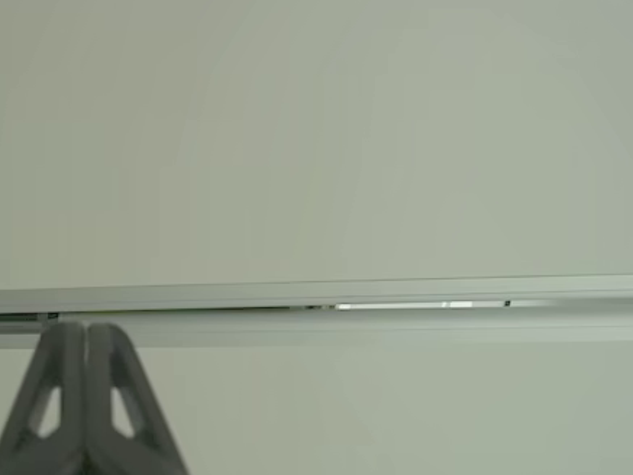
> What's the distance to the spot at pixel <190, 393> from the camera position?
78.4 cm
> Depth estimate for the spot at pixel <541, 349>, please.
88.7 cm
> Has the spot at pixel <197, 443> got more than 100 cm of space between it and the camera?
No
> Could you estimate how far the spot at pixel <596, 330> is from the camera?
87.6 cm
